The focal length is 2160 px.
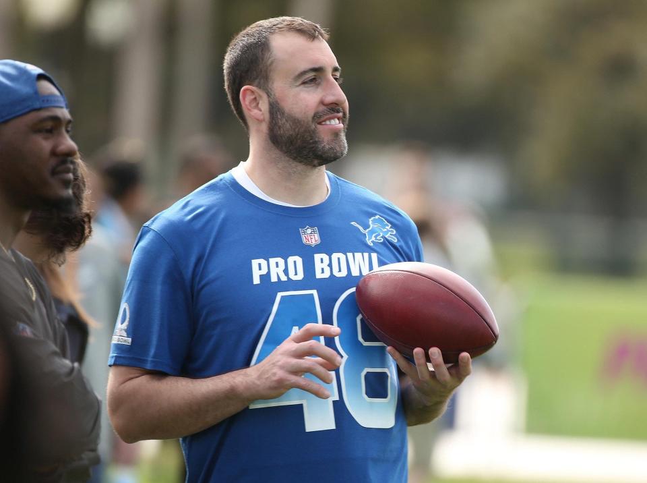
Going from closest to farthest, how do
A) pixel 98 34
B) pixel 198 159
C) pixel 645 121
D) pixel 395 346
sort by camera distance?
pixel 395 346, pixel 198 159, pixel 645 121, pixel 98 34

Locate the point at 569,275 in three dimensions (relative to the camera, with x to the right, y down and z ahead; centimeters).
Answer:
(596, 83, 5241)

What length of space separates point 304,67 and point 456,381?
3.85 ft

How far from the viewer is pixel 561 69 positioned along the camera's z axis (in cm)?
6625

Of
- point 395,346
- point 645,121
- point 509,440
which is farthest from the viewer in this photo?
point 645,121

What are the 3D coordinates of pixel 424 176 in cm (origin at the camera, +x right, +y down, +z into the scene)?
(79, -51, 1705)

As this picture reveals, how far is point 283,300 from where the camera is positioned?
6.82 meters

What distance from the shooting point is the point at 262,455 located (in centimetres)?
670

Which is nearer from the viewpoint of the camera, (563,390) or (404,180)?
(404,180)

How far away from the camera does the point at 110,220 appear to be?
14.7m

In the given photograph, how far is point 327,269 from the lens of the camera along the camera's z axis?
23.0ft

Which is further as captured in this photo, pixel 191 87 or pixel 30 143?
pixel 191 87

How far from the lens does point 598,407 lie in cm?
2283

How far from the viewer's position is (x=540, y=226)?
6250 centimetres

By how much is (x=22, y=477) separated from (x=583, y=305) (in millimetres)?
18988

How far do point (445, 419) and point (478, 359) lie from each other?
8.50 metres

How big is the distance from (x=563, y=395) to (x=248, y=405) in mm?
16645

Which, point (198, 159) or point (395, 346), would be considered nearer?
point (395, 346)

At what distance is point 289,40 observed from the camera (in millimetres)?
7316

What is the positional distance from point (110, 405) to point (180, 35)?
71285mm

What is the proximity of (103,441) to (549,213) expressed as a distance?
66.6 meters

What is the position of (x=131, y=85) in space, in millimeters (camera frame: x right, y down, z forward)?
(-4818, -3907, 54125)

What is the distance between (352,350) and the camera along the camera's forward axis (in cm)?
701
